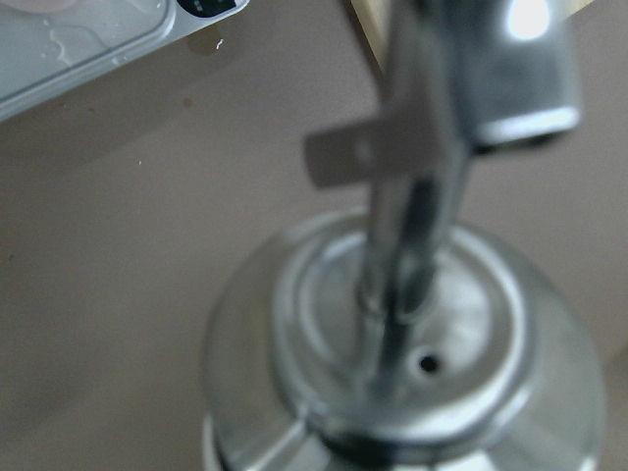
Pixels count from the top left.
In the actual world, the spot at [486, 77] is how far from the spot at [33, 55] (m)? The spot at [486, 77] and the spot at [33, 55] sit about 0.236 m from each other.
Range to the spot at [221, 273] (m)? The distance from the camera to the spot at [221, 273] comes out to 0.336 m.
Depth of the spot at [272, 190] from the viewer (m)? The depth of the spot at [272, 190] is 0.338 m.
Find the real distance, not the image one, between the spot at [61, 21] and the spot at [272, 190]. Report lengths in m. The actual distance between the spot at [61, 21] and the spot at [272, 190] is close to 0.164 m.
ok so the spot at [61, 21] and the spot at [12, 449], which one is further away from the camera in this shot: When the spot at [61, 21] and the spot at [12, 449] are compared by camera distance, the farther is the spot at [12, 449].
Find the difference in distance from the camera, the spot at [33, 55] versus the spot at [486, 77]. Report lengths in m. Depth-wise, the spot at [33, 55] exceeds the spot at [486, 77] by 0.136 m.
